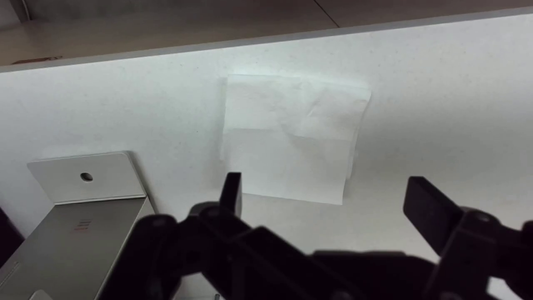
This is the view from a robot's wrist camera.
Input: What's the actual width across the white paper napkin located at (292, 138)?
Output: Around 22.0 cm, I'd say.
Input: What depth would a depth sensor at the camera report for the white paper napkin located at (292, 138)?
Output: Depth: 50.7 cm.
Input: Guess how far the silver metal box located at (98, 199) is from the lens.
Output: 56.7 cm, roughly.
